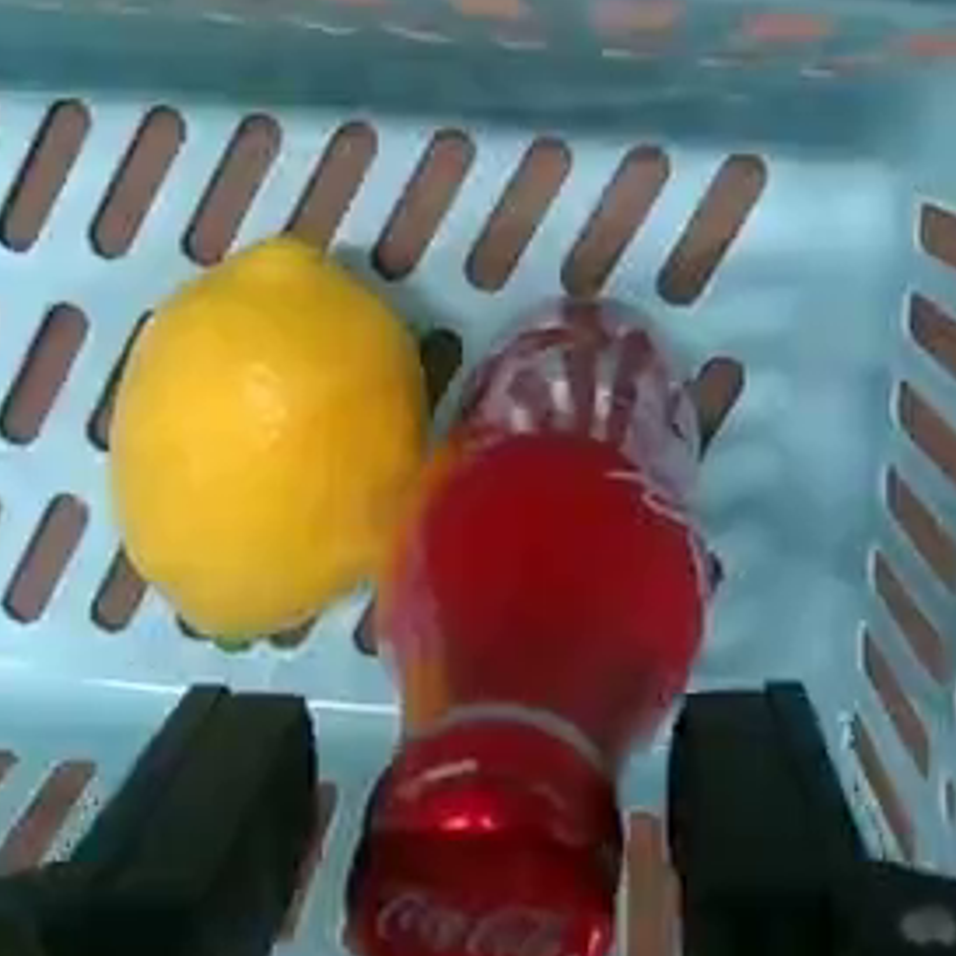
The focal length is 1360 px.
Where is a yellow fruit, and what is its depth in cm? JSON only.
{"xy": [267, 439], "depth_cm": 25.9}
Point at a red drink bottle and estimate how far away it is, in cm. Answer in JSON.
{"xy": [485, 912], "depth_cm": 13.2}
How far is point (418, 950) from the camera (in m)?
0.134
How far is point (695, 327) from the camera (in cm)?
31.0
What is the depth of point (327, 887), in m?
0.281
